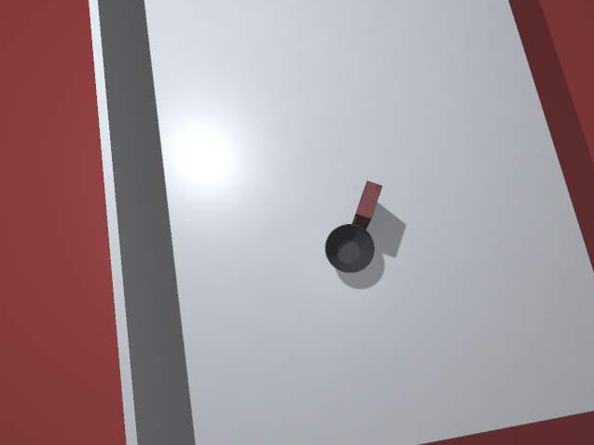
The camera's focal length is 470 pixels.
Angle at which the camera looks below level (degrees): 77
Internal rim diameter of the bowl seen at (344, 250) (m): 0.10
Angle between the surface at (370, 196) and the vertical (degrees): 90
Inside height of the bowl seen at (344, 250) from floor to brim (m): 0.05
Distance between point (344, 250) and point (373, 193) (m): 0.16
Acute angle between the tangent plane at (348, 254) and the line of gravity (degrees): 90
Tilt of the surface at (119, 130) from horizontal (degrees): 90
